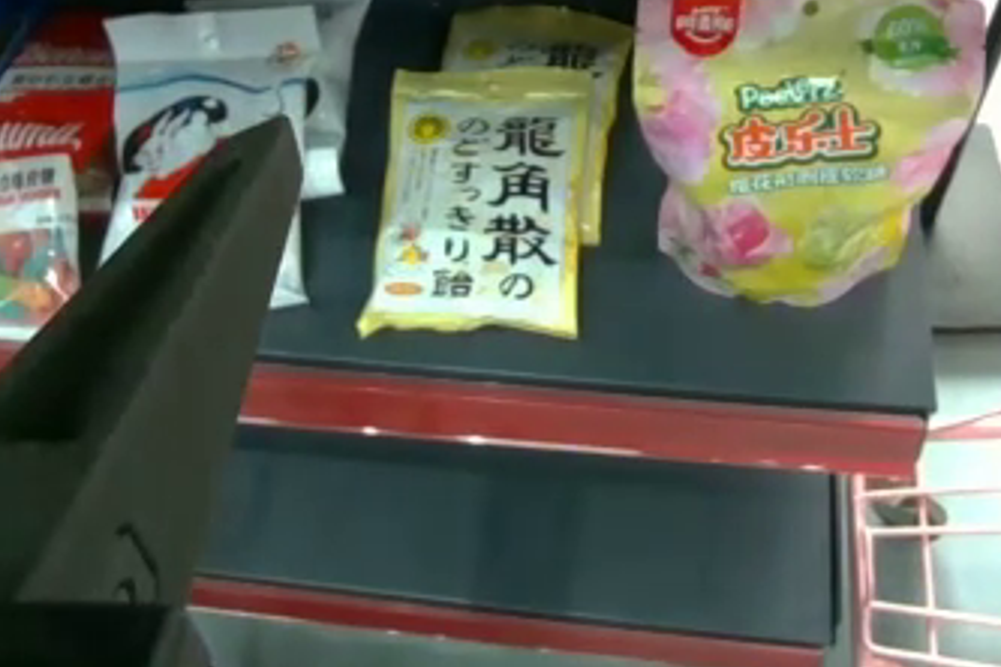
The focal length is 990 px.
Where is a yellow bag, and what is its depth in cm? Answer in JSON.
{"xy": [476, 247], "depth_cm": 60.9}
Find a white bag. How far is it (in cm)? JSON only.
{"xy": [211, 67], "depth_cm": 65.3}
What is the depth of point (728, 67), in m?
0.50
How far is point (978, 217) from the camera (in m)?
1.17
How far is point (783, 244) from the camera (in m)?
0.57
